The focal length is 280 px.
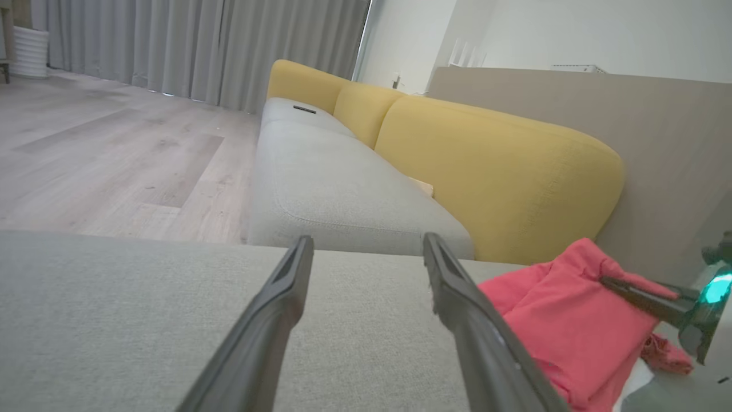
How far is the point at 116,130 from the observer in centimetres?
159.4

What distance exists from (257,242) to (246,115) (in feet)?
10.056

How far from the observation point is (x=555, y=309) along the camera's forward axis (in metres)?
0.284

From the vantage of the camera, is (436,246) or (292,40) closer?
(436,246)

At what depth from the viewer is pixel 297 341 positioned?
244 millimetres

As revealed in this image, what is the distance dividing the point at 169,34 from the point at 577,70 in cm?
356.2

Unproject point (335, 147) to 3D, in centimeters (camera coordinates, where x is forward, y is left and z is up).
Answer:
(109.0, 11.8, 27.6)

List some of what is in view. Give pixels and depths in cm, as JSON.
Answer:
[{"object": "yellow backrest", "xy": [497, 171], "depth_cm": 79.8}]

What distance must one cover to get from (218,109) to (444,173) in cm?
292.0

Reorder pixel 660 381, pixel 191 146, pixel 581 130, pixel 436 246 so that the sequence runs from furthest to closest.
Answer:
1. pixel 191 146
2. pixel 581 130
3. pixel 660 381
4. pixel 436 246

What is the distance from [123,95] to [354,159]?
2.670 meters

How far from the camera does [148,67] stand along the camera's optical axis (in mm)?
2832

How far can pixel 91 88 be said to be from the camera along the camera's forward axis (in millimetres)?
2262

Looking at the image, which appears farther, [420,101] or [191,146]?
[191,146]

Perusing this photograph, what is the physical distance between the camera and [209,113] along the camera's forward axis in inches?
106.73

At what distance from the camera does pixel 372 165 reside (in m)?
1.028

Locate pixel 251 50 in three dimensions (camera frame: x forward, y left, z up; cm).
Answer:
(305.1, 127.0, 186.3)

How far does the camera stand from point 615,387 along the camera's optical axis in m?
0.248
